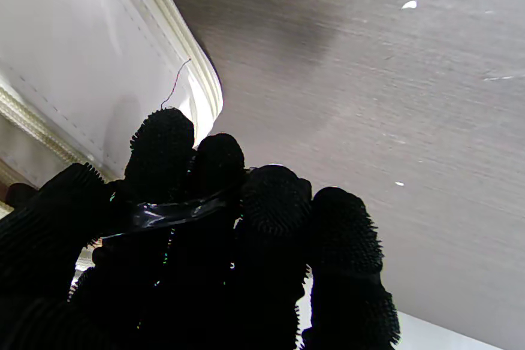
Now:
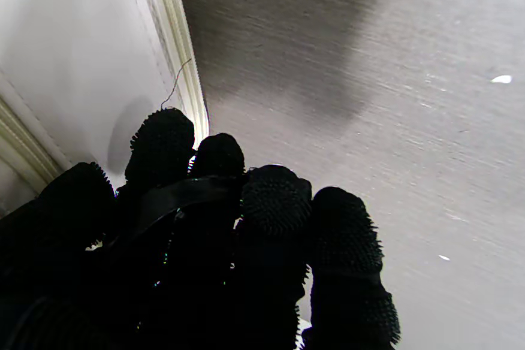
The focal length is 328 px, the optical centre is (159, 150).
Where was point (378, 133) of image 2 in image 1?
[322, 70]
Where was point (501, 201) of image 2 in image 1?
[434, 119]
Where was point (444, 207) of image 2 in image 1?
[390, 134]
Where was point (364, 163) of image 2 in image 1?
[316, 102]
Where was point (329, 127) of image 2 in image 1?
[281, 71]
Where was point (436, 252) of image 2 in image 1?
[392, 179]
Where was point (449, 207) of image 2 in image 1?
[393, 132]
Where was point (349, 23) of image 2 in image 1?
out of view
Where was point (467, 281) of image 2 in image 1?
[423, 204]
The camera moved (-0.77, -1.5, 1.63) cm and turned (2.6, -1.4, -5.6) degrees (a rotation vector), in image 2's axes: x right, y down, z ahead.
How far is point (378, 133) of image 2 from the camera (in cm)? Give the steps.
Same point in image 1: (322, 70)
Lens distortion: small
With the camera's turn undone = (322, 70) rotated by (-2.6, 1.4, 5.6) degrees = (337, 101)
Shift in x = 337 − 378 = -41 px
Pixels from centre = 337 − 159 = 178 px
Depth = (focal length × move right − pixels from centre × move ahead) / shift = (328 × (-0.77) − 178 × 1.63) / (-41) = (-252.56 − 290.14) / (-41) = -542.7 / (-41) = 13.2 cm
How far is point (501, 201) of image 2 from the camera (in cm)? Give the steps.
Same point in image 1: (434, 119)
Lens distortion: too large to triangulate
Depth by eye ≈ 12.7 cm
